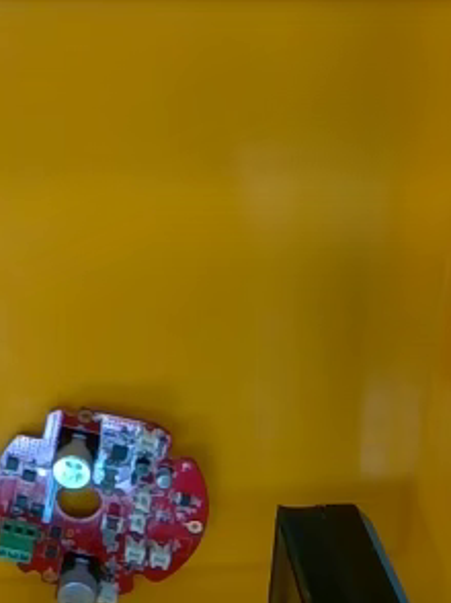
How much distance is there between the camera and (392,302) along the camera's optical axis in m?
0.349

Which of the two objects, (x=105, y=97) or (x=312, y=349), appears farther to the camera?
(x=312, y=349)

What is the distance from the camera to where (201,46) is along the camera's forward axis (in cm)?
28.0

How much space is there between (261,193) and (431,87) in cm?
7.5

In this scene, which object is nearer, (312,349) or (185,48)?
(185,48)

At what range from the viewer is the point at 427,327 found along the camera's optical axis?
0.358 m

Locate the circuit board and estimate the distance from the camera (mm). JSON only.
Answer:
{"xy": [97, 507], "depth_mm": 355}

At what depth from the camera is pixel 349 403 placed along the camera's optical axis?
0.368 meters

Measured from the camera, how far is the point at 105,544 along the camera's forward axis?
358 mm

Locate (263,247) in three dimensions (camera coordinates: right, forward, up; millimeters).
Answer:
(15, 324, 22)

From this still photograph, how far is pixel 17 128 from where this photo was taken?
0.279 metres

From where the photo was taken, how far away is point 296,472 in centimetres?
37.9

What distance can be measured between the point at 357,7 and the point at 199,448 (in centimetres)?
19.3

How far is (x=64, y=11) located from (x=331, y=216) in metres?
0.131

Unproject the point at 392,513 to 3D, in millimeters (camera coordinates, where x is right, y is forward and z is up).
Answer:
(74, 401, -93)

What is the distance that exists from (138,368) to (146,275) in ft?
0.136

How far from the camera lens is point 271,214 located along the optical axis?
1.042 feet

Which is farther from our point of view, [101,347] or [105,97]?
[101,347]
